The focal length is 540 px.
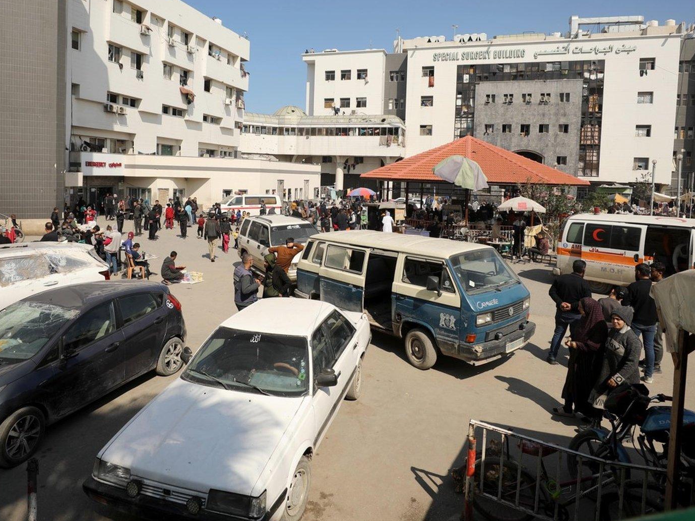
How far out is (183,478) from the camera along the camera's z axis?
4003 mm

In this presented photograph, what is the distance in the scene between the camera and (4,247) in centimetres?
921

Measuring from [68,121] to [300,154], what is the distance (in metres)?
31.5

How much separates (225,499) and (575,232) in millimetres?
12946

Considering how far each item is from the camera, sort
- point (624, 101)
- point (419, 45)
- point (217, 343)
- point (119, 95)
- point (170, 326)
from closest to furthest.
point (217, 343) < point (170, 326) < point (119, 95) < point (624, 101) < point (419, 45)

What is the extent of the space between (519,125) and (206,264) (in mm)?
45983

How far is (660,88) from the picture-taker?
52791 mm

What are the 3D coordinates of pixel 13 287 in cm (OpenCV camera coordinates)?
(-552, 45, 863)

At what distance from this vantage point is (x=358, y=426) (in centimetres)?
648

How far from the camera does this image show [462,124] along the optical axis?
5820 centimetres

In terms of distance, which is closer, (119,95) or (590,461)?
(590,461)

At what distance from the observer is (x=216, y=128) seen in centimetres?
5127

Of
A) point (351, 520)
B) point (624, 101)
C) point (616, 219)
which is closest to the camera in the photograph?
point (351, 520)

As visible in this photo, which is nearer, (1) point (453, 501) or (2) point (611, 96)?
(1) point (453, 501)

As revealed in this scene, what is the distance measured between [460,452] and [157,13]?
4444cm

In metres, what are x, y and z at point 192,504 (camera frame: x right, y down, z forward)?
(-1.13, 1.78, 3.90)

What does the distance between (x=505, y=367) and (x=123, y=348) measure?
19.1 feet

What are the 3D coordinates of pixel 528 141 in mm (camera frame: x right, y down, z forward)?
(18308, -12080, 56010)

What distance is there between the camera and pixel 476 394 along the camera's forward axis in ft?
25.1

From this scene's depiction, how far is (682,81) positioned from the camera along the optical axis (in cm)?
5381

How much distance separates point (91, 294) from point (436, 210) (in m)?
20.2

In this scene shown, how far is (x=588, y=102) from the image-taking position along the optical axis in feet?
179

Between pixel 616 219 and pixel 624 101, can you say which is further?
pixel 624 101
